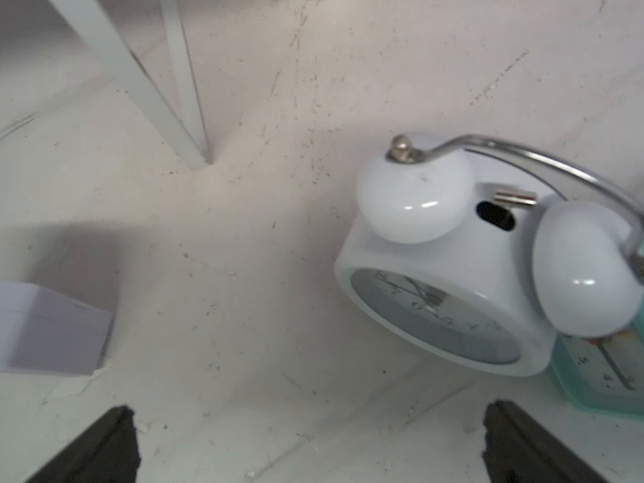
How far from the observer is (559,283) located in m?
0.10

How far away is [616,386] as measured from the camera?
0.508 feet

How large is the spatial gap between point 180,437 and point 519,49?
0.29 meters

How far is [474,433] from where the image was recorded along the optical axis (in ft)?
0.60

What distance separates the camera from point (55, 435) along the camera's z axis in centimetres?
18.4

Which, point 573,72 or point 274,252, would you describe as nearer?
point 274,252

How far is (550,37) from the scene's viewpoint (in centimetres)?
23.4

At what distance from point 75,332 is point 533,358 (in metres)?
0.19

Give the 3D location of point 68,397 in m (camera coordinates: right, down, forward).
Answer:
(-0.131, 0.074, 0.188)

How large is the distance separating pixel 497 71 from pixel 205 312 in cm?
22.3

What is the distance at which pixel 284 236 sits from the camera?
0.675 ft

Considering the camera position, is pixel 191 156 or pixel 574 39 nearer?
pixel 191 156

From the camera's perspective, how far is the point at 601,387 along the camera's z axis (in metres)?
0.16

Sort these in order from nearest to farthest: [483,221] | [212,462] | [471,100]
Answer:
[483,221] < [212,462] < [471,100]

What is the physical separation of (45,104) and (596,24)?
36.5cm

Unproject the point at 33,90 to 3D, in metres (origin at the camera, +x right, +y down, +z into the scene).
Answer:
(-0.193, -0.094, 0.230)

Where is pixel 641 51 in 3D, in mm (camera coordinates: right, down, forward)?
(202, -113, 231)

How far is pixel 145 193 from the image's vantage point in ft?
0.70

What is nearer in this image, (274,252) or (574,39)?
(274,252)

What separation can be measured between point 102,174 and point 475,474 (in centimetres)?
25.1

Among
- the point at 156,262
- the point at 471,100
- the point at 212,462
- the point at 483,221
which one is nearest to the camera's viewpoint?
the point at 483,221

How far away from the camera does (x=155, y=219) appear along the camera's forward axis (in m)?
0.21

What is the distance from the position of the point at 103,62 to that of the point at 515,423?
0.16 m
